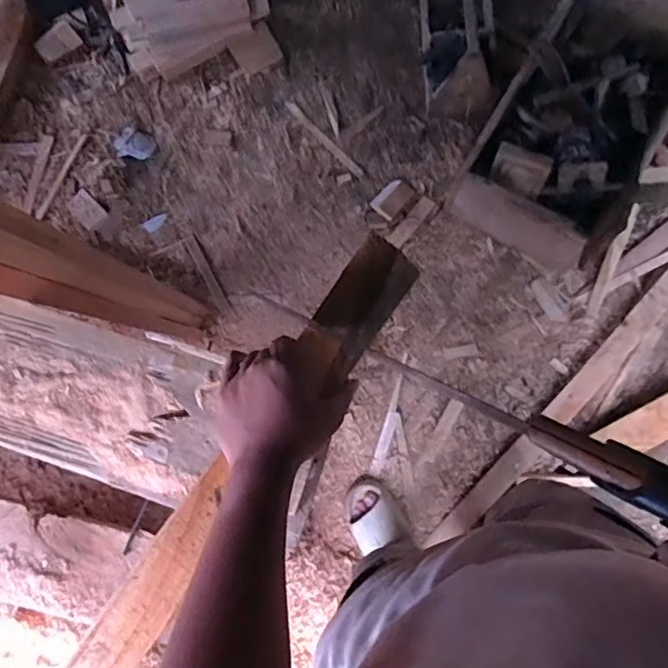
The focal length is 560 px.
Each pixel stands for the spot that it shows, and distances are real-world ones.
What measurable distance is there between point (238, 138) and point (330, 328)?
3.362 ft

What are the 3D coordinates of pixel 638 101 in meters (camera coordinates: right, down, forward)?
(0.647, -0.495, 1.188)

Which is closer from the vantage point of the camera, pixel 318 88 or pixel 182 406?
pixel 182 406

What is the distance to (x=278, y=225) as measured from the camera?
138.2 centimetres

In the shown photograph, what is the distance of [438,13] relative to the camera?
1.42 meters

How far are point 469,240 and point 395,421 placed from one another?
0.48m

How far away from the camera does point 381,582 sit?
1.927 ft

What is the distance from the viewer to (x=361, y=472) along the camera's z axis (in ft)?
4.30

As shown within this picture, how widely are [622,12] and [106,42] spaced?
1.25m

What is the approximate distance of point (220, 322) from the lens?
4.311 ft

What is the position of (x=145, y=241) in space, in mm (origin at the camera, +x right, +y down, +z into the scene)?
(-465, -227, 1376)

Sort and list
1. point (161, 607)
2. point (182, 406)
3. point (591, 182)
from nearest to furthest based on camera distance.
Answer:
point (161, 607)
point (182, 406)
point (591, 182)

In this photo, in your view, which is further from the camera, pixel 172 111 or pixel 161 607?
pixel 172 111

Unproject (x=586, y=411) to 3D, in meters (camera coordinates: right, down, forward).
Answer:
(0.577, 0.178, 1.275)

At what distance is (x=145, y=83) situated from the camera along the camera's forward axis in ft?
4.70

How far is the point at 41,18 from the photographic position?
1400 millimetres

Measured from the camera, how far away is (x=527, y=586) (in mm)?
387

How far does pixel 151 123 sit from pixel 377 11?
0.68 meters

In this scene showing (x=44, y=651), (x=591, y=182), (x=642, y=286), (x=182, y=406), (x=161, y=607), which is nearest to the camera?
(x=161, y=607)

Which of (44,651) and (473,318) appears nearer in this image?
(44,651)

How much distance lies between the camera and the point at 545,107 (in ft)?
3.92

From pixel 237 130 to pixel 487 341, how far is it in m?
0.82

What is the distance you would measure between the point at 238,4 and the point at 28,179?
688 mm
